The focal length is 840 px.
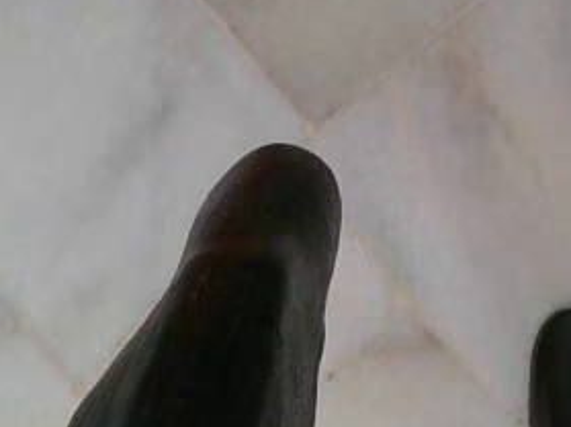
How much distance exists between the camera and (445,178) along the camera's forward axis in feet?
2.148

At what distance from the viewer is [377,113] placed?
0.671 meters

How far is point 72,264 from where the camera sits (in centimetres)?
72.9

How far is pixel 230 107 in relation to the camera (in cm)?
70.2

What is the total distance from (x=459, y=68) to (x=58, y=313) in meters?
0.388

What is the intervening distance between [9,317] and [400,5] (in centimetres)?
41.6

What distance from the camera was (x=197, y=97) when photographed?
70.9 cm

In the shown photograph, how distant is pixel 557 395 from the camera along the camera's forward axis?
0.586 metres

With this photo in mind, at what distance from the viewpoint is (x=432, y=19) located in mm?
665

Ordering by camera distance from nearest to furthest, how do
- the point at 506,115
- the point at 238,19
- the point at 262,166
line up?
the point at 262,166 < the point at 506,115 < the point at 238,19

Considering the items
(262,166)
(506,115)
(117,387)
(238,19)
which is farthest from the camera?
(238,19)

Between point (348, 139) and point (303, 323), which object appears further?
point (348, 139)

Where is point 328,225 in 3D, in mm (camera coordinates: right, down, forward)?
(5, 1, 103)

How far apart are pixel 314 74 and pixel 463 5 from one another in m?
0.136

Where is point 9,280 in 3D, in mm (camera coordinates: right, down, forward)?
(-227, 55, 742)

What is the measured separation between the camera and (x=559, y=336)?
1.998ft

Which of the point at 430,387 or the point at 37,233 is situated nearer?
the point at 430,387

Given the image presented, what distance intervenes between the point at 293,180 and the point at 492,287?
570 millimetres

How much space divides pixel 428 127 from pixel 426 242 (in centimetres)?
9.3

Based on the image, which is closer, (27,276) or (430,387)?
(430,387)

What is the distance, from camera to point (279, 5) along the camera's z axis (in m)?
0.697

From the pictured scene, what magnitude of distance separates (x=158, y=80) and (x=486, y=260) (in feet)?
1.022

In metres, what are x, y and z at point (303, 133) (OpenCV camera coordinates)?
(0.016, -0.066, 0.685)
